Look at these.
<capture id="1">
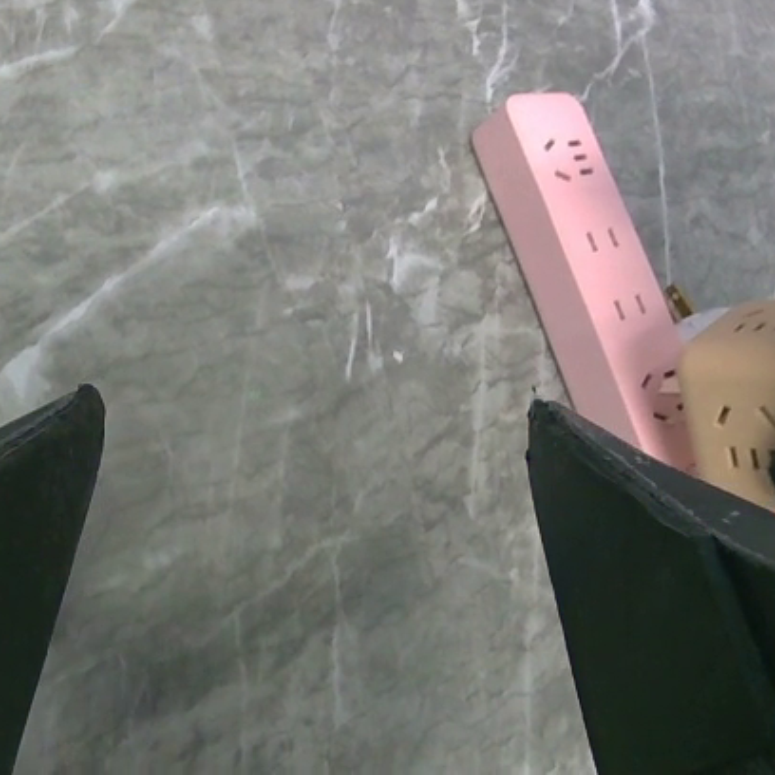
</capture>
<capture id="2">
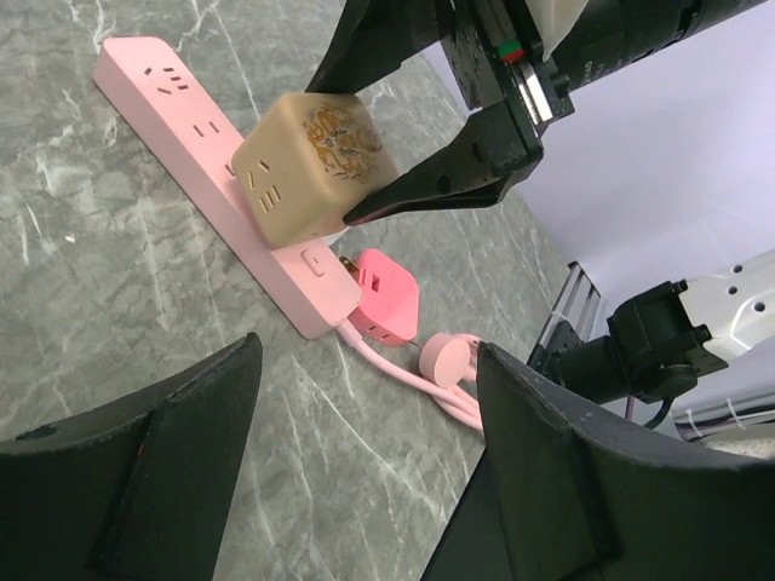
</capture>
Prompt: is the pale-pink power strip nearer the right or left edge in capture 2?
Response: left

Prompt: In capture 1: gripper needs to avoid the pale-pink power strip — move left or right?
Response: left

